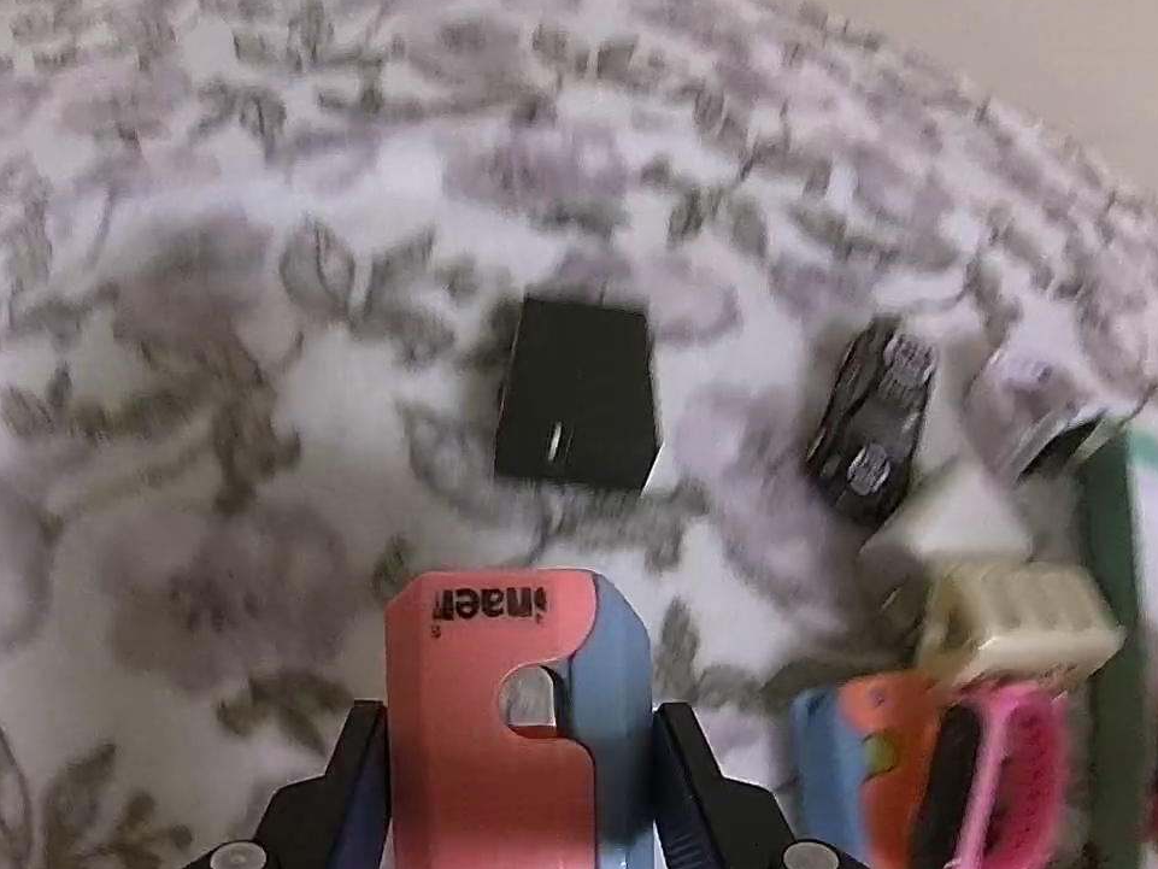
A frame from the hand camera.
Prompt: Compared to 8 cm, is the black charger cube seen at (575, 409) wider?
Options: Yes | No
Response: No

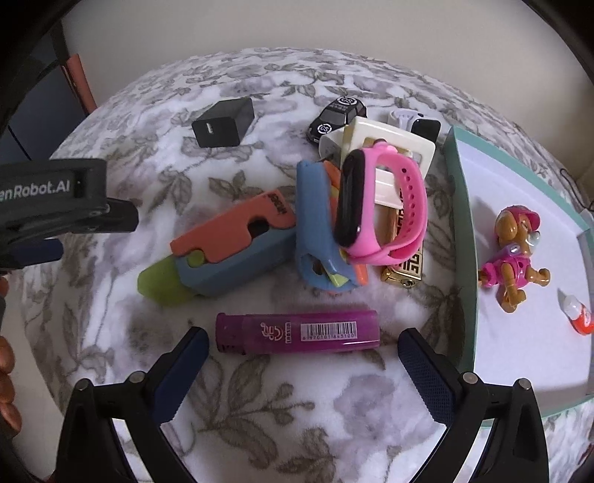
Prompt: Compared to 4 cm, is the purple bar wider?
Options: No | Yes
Response: No

